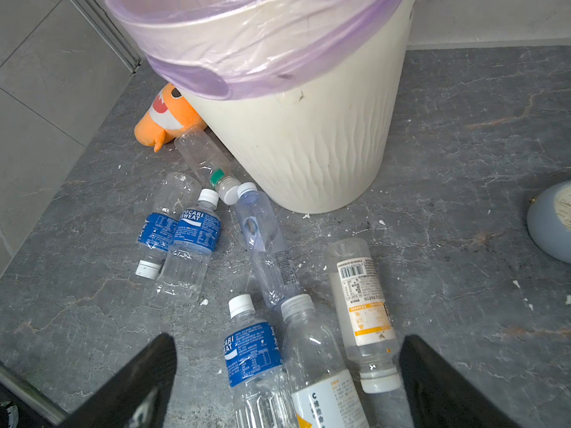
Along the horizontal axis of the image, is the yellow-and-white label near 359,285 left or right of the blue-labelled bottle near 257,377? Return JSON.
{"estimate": "right"}
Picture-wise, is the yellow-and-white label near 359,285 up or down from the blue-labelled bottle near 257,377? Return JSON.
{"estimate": "up"}
